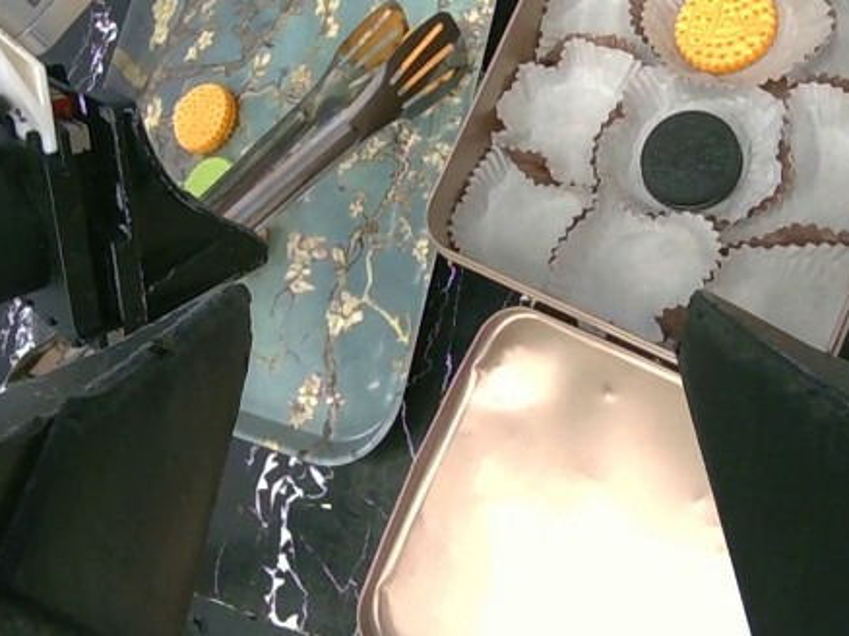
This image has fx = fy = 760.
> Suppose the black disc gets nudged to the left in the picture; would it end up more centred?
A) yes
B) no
A)
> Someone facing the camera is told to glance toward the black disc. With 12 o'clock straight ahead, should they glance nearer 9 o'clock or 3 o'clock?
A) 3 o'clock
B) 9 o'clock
B)
